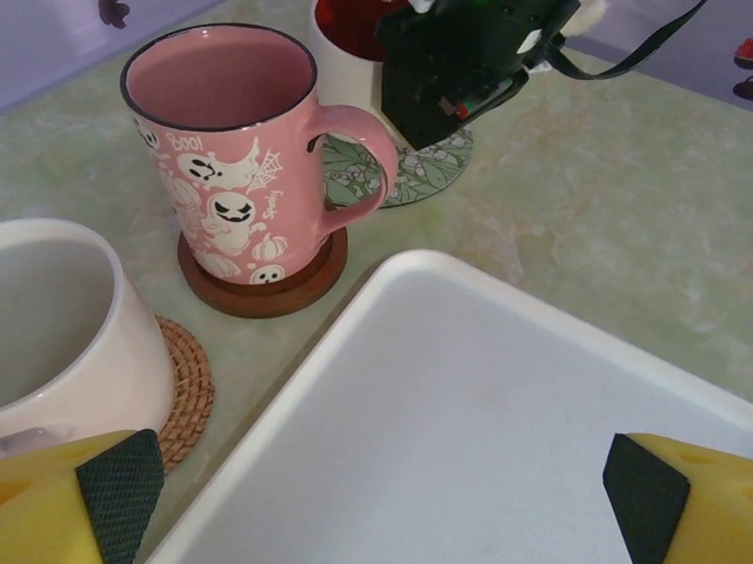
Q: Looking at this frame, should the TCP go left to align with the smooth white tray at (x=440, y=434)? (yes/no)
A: No.
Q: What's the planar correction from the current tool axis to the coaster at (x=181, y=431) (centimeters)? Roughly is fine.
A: Left: 10cm, then down: 11cm.
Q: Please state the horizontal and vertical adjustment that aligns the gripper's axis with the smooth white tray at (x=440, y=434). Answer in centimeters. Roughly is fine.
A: Right: 3cm, then down: 12cm.
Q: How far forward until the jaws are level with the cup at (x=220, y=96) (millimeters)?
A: 196mm.
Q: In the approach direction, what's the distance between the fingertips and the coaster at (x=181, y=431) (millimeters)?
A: 97mm.
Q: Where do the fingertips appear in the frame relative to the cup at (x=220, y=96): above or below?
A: Below.
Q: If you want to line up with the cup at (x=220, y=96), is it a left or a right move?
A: Left.
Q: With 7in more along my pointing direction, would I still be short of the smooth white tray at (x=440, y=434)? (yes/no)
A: No.
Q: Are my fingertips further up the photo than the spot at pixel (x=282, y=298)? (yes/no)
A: No.
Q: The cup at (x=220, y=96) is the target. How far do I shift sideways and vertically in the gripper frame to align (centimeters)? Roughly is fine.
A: Left: 9cm, then up: 4cm.
